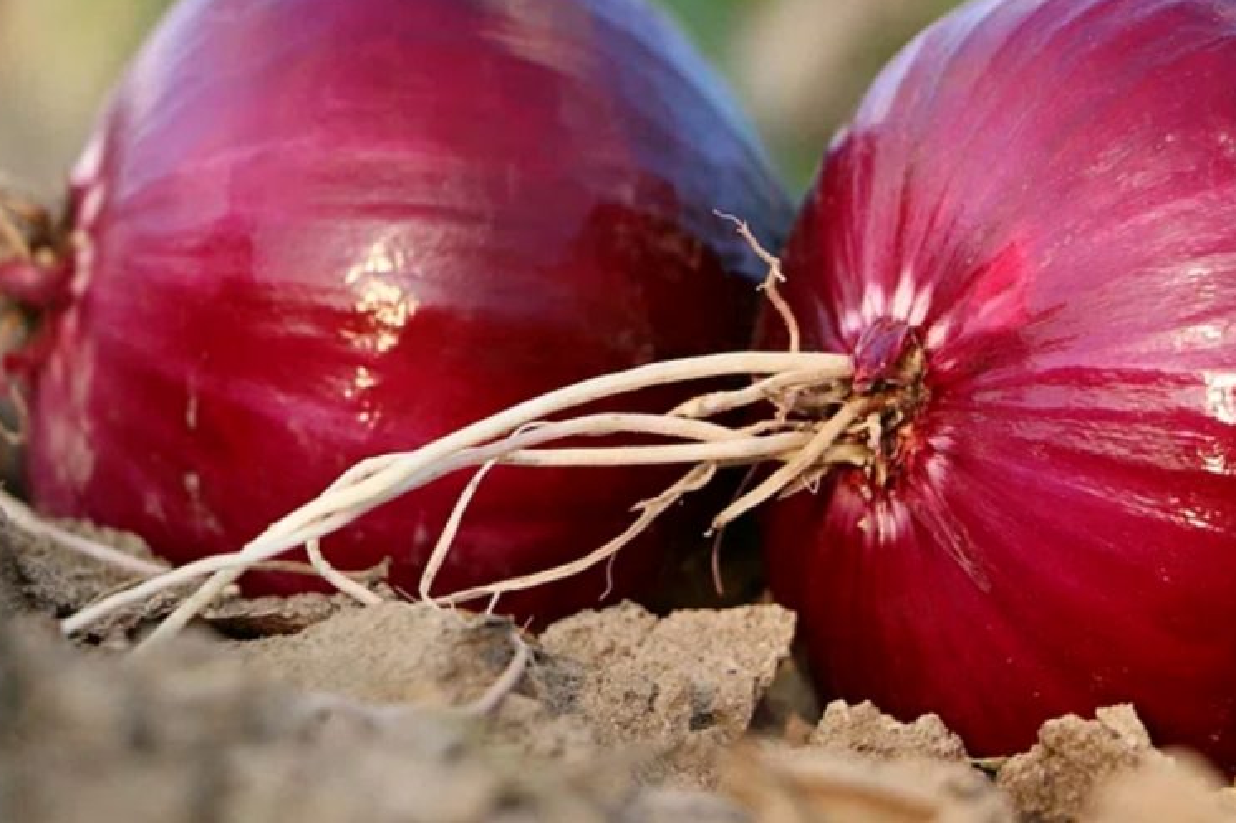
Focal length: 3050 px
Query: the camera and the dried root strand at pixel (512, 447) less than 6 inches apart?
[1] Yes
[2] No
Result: 2
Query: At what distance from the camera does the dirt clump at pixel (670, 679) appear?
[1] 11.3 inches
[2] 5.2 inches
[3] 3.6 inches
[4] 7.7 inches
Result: 1
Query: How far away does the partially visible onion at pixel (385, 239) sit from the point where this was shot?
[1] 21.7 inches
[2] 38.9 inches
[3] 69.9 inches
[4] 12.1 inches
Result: 4
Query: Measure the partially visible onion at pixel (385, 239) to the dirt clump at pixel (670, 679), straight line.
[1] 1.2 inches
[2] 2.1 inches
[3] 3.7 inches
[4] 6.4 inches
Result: 2
